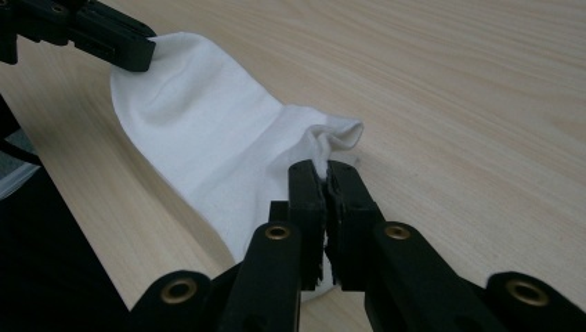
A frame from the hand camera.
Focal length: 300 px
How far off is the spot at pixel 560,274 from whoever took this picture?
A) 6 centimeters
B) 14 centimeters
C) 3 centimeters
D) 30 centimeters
B)
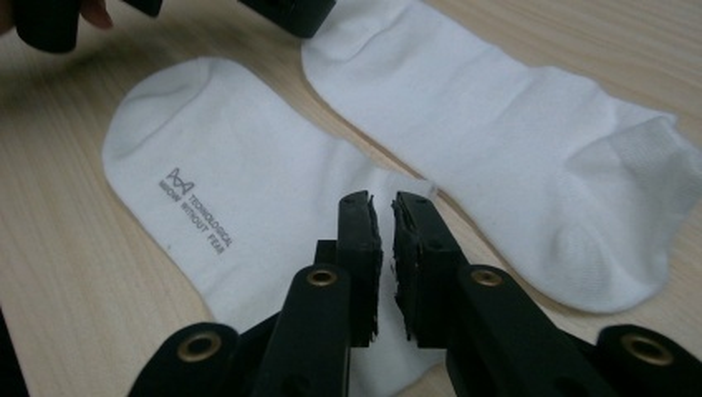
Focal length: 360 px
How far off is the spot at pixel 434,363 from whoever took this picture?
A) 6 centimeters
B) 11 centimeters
B)
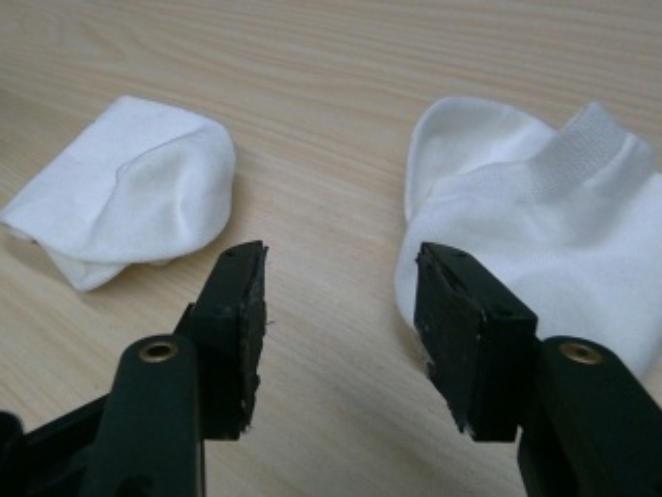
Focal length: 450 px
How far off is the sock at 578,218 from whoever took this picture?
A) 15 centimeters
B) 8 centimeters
A)
